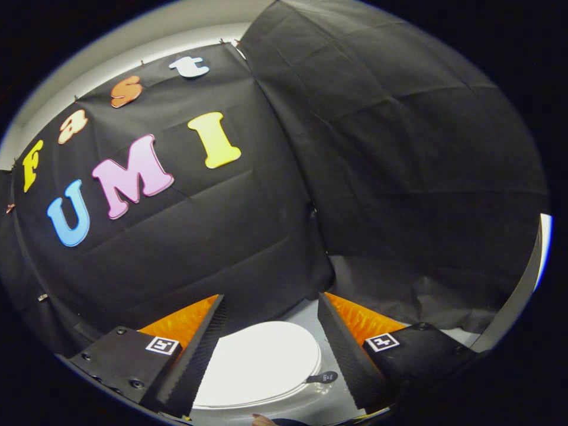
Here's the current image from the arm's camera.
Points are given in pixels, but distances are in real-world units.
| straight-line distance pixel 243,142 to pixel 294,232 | 51.5 cm. |
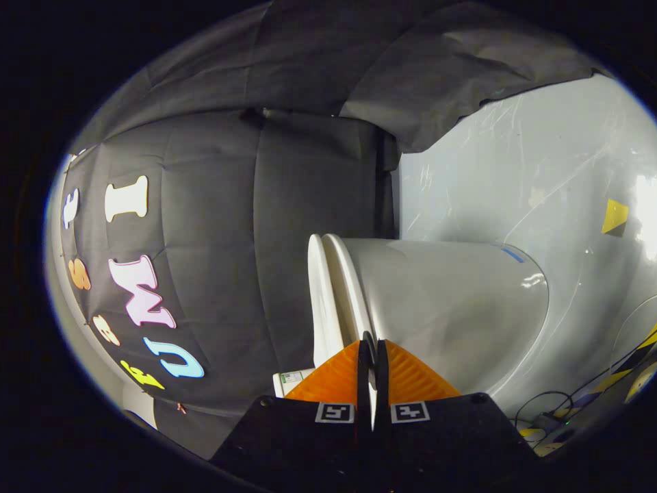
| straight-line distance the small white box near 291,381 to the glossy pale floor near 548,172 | 75.1 cm. |
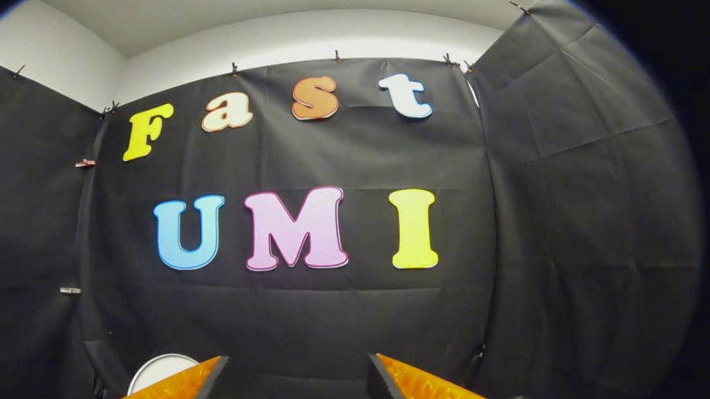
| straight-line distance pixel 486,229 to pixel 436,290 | 30.9 cm. |
